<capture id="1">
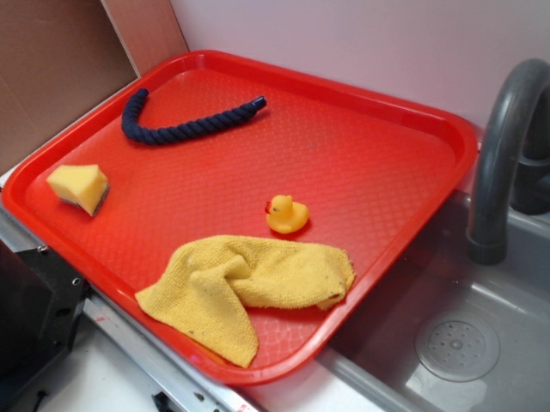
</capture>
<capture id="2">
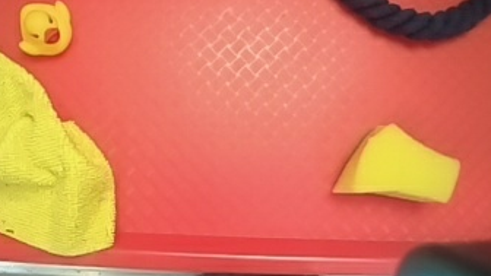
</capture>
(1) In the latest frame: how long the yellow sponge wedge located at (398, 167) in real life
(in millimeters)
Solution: 59
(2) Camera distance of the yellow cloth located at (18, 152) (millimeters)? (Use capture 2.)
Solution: 262
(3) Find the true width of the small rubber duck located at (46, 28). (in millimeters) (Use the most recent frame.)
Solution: 29
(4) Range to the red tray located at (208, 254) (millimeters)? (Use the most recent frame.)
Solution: 273
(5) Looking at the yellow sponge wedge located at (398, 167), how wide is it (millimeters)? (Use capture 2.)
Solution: 38
